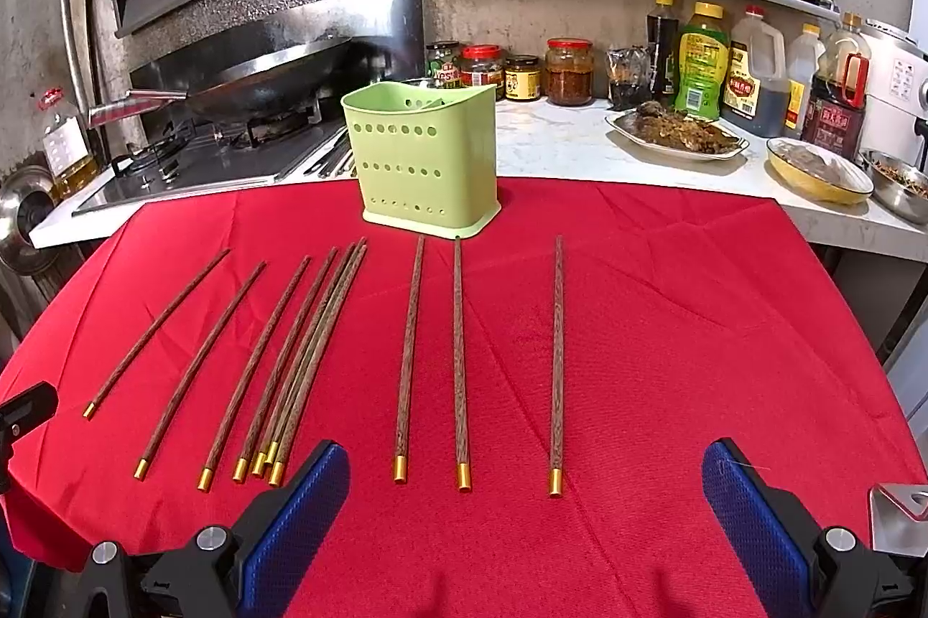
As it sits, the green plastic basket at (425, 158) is 129 mm tall.
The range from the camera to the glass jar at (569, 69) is 714 mm.
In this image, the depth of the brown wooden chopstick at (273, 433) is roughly 249 mm.
